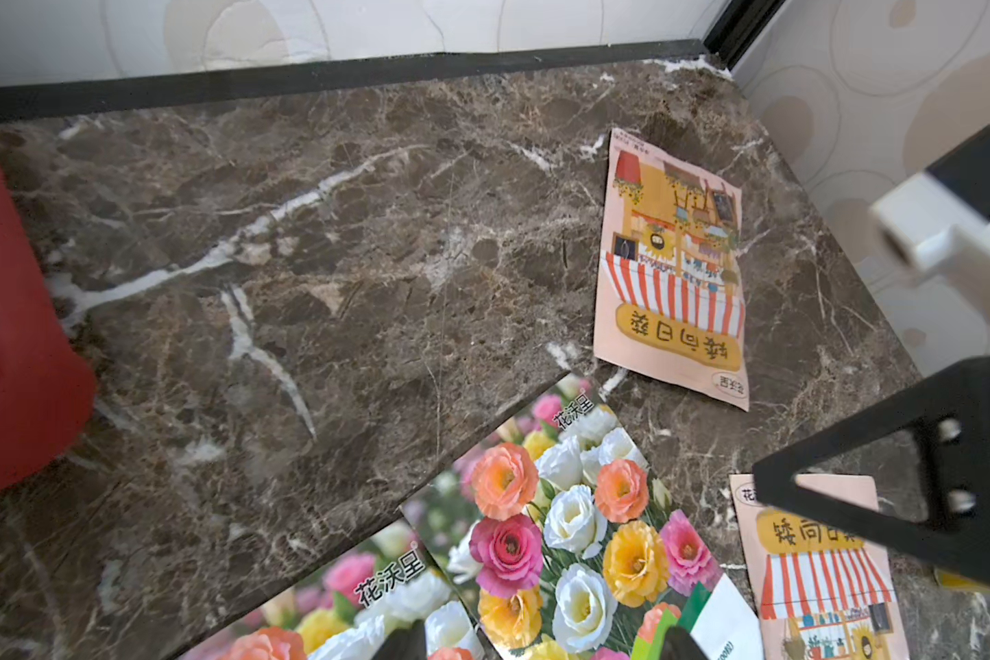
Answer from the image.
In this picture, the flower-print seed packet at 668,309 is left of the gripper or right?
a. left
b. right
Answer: b.
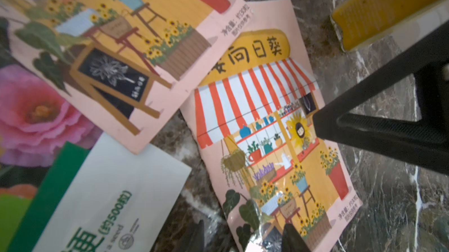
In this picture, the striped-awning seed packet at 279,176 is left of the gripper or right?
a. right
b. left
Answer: a.
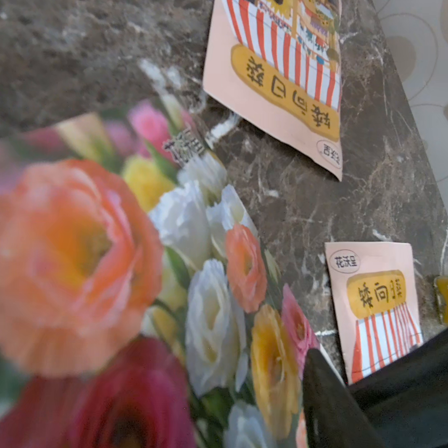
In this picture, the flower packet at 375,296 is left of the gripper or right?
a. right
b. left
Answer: a.
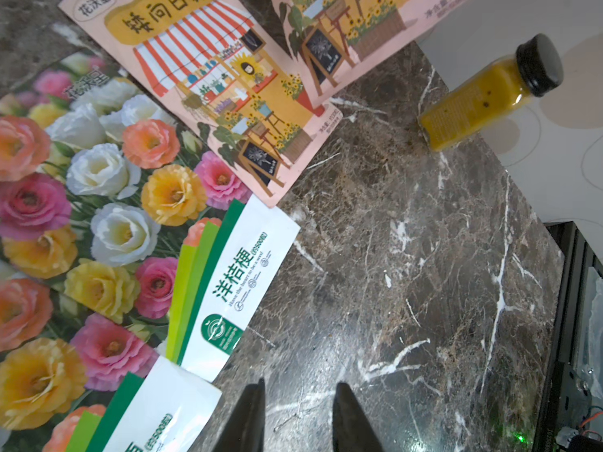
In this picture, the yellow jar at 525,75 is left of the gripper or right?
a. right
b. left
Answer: a.
